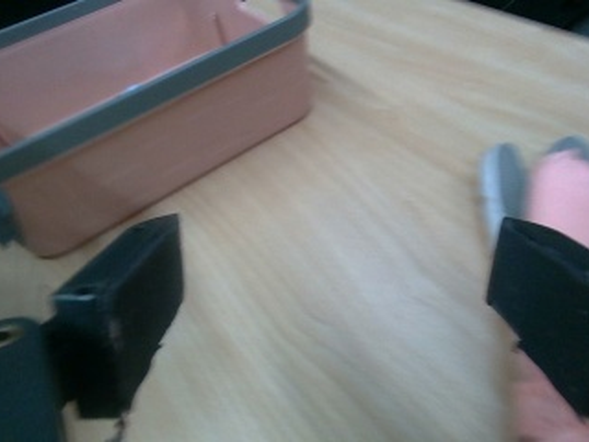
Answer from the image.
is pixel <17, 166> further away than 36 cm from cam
no

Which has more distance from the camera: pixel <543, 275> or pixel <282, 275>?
It's pixel <282, 275>.

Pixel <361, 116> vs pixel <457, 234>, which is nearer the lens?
I'd say pixel <457, 234>.

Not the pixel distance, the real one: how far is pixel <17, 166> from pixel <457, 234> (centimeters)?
Close to 25.2 cm.

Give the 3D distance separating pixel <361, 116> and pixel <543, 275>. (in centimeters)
Roughly 27.0 cm.

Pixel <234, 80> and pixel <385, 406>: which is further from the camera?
I think pixel <234, 80>.

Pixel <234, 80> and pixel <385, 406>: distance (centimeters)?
I get 21.4 cm.

